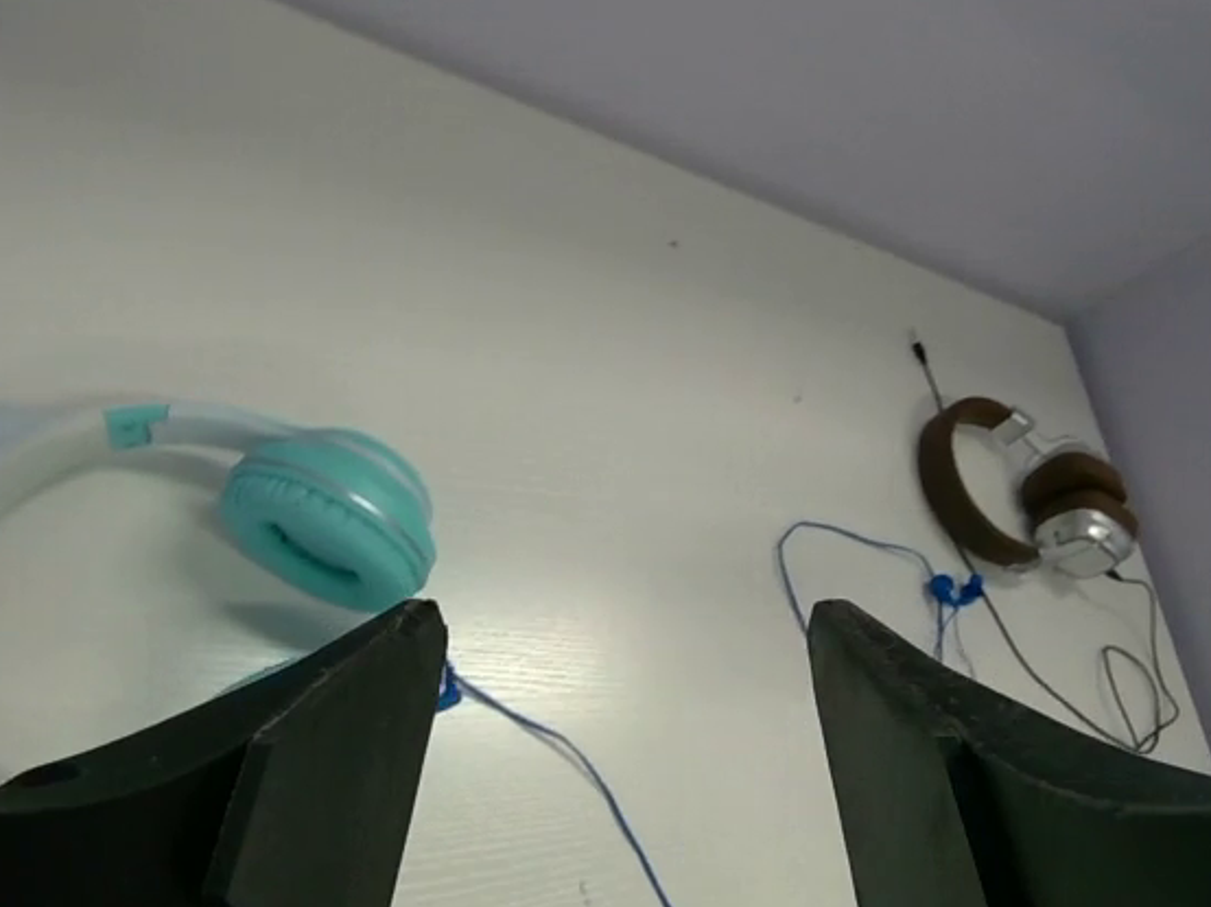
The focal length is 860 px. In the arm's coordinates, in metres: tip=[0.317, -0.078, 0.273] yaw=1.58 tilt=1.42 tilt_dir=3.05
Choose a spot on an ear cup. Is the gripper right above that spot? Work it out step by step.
Ear cup: at (322, 514)
Going straight down, the gripper lands at: (289, 828)
Gap right in the picture ≈ -0.023 m, after correcting for the viewing angle (in raw pixels, the point is right of the landing spot)
Gap up in the picture ≈ 0.105 m
Picture right, in the arm's axes = (cos(yaw), sin(yaw)) = (cos(1.58), sin(1.58)) = (-0.009, 1.000)
Picture up, in the arm's axes = (-sin(yaw), cos(yaw)) = (-1.000, -0.009)
Move = gap right * picture right + gap up * picture up = -0.023 * (-0.009, 1.000) + 0.105 * (-1.000, -0.009) = (-0.105, -0.024) m
Target = tip + move = (0.317, -0.078) + (-0.105, -0.024) = (0.212, -0.102) m
Distance to move = sqrt((-0.105)^2 + (-0.024)^2) = 0.108 m
Lined up (within 0.02 m)? 0.108 >= 0.02, so no
